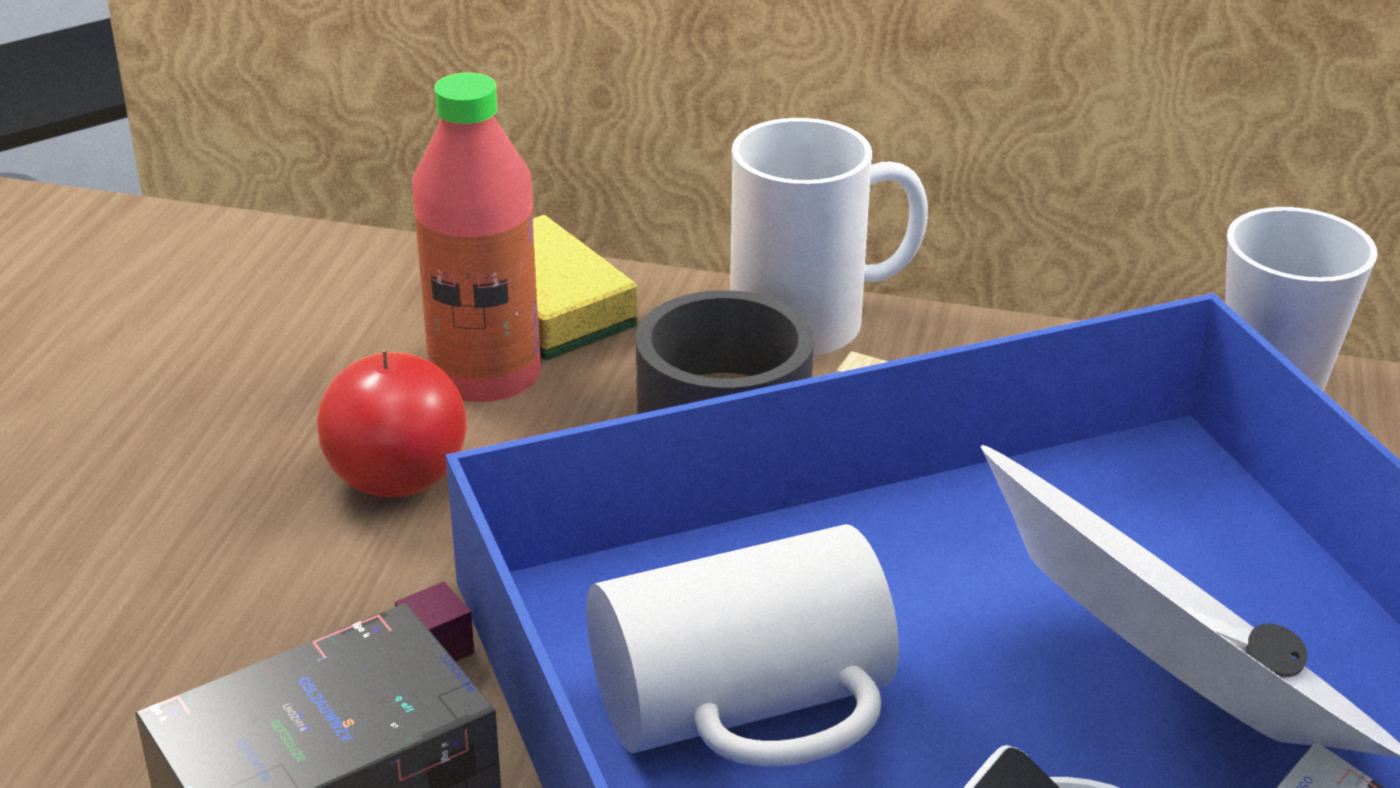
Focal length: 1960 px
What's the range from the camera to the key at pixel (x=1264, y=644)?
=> 851 millimetres
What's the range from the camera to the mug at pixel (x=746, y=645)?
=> 797 millimetres
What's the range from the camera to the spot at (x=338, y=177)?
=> 1513 millimetres
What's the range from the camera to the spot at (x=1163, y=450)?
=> 1006 millimetres
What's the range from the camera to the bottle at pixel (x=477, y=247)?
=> 990 millimetres
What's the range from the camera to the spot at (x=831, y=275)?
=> 1056 millimetres
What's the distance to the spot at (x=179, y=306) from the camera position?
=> 1121 millimetres
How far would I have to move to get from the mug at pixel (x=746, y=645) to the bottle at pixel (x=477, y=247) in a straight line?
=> 292 millimetres
